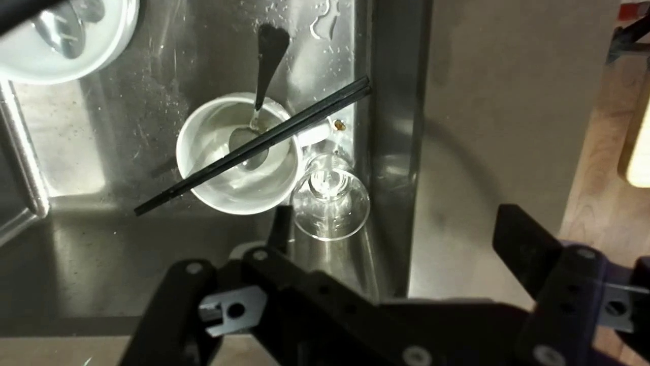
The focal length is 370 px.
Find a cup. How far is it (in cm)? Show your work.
Location: (330, 199)
Endpoints: (309, 236), (352, 169)
Size in the image = sqrt((352 - 309)**2 + (236 - 169)**2) = 80 px
True size ~ 8.6 cm
Depth = focal length * true size / size in the image = 370 * 8.6 / 80 = 39.8 cm
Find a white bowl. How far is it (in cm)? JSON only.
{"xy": [32, 64], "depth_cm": 32.8}
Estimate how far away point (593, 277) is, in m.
0.10
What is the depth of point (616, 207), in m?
1.23
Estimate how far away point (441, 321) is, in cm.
9.0
